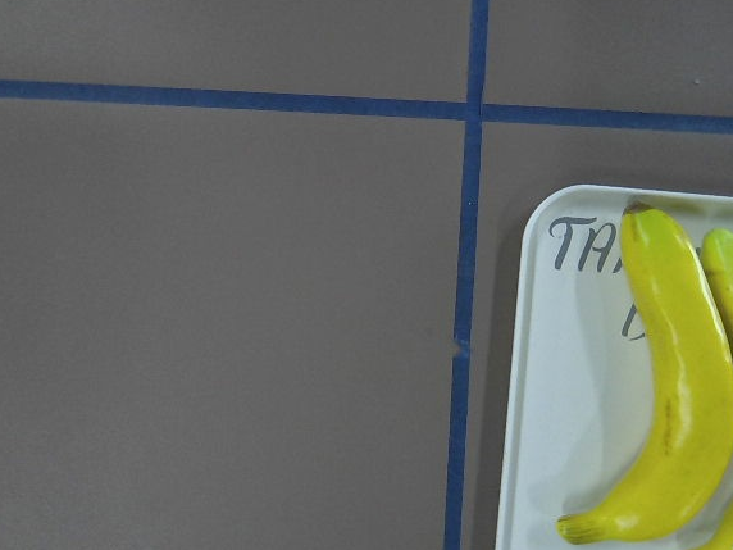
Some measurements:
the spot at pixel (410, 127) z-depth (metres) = 0.34
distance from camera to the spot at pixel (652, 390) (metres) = 0.35
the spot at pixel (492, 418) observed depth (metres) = 0.35
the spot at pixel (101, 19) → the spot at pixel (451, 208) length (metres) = 0.22
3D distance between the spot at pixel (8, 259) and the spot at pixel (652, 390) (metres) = 0.38
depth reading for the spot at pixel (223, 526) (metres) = 0.35
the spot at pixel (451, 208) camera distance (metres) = 0.34
